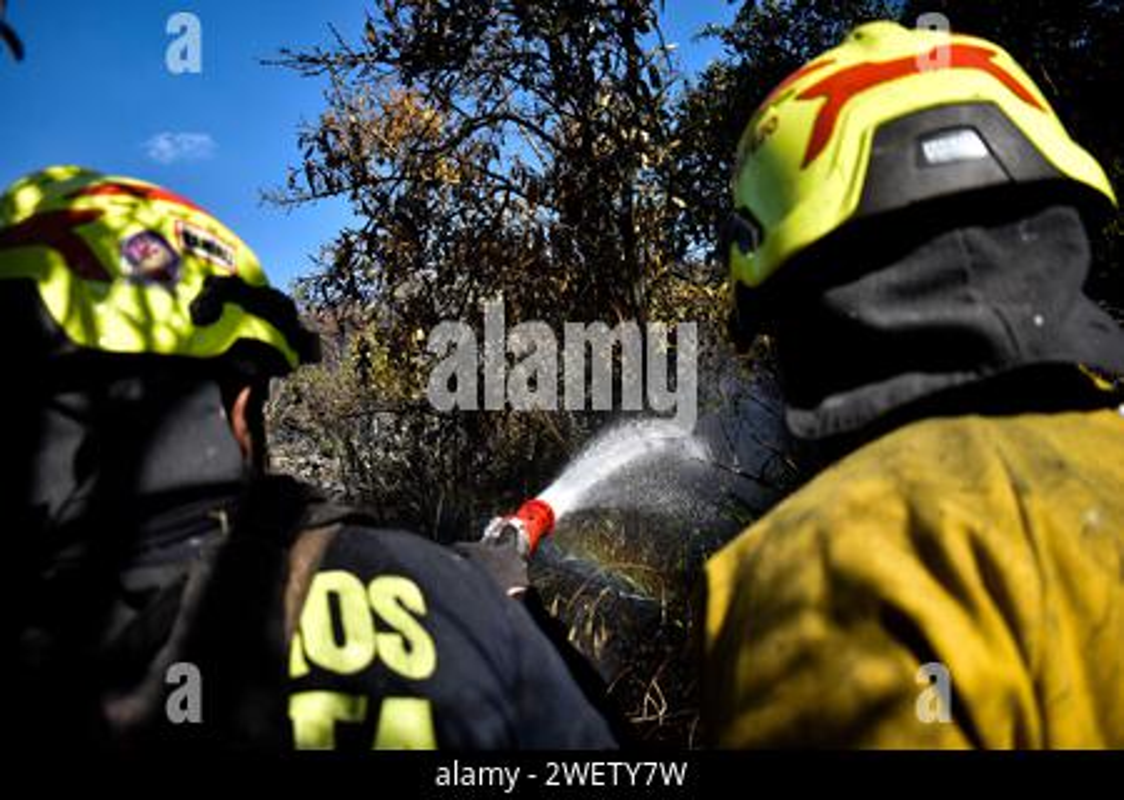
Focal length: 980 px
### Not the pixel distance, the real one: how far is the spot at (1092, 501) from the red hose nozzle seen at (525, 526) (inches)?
Around 29.7 in, point to point.

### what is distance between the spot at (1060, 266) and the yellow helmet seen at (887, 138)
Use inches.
About 6.3 in.

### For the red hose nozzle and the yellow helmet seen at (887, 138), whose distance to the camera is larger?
That's the red hose nozzle.

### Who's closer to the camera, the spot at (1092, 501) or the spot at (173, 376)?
The spot at (1092, 501), I think.

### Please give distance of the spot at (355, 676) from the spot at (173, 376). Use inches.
They're about 12.8 in apart.

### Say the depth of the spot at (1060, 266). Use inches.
28.5 in, roughly.

